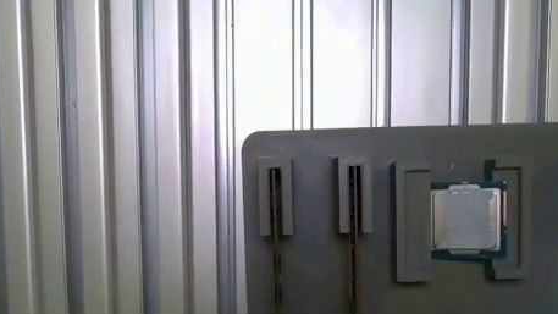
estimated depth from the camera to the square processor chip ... 9.0 inches
